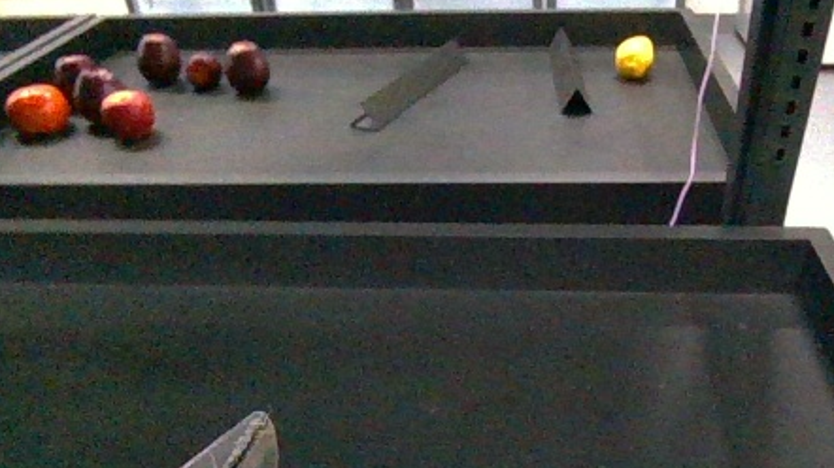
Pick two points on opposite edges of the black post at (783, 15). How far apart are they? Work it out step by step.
True size ≈ 6.7 cm
Opposite edges: (755, 11), (829, 23)
Size in the image = sqrt((829 - 755)^2 + (23 - 11)^2) = 75 px
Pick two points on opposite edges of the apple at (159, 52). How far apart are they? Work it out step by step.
True size ≈ 9.2 cm
Opposite edges: (159, 33), (159, 85)
Size in the image = 85 - 33 = 52 px
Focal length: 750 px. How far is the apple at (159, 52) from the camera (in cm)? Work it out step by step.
Distance from the camera = focal length * true size / size in the image = 750 * 9.2 / 52 = 132.7 cm
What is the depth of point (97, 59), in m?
1.447
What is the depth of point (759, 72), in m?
0.730
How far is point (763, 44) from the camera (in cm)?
71.3
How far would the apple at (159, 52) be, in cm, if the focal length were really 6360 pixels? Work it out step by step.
Distance from the camera = focal length * true size / size in the image = 6360 * 9.2 / 52 = 1125.2 cm
